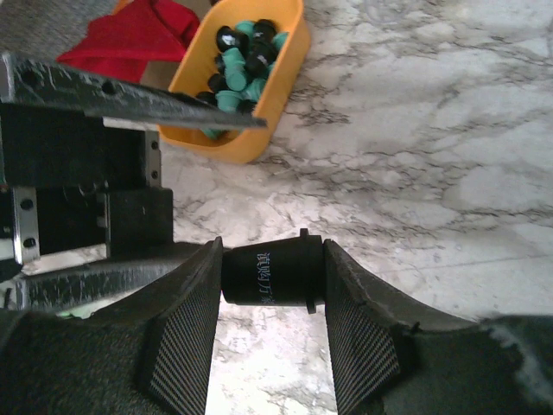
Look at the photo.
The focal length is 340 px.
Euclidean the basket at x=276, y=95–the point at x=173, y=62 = 21.9 cm
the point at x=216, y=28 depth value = 49.4 cm
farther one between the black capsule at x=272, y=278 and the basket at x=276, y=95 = The basket
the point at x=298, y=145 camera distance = 43.1 cm
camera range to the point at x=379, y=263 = 34.5 cm
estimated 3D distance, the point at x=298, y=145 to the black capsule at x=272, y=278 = 31.6 cm
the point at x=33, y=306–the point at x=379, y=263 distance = 28.7 cm
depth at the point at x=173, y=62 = 53.2 cm
